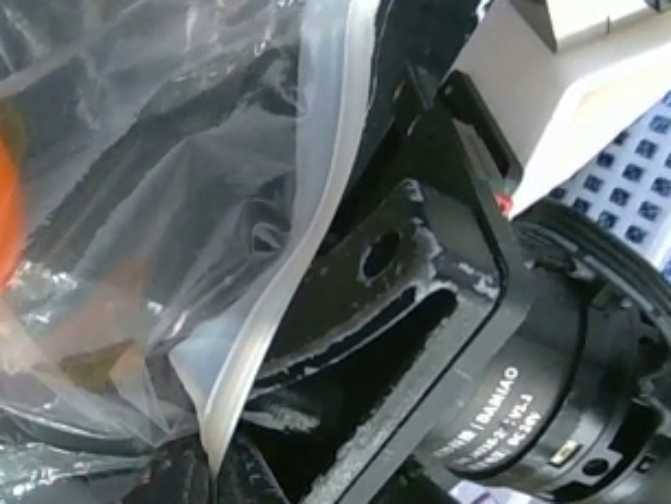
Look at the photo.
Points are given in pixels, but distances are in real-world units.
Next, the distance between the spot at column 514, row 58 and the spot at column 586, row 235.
4.5 centimetres
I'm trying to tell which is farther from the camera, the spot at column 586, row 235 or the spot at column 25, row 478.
The spot at column 586, row 235
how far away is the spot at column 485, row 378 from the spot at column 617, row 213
20.8 centimetres
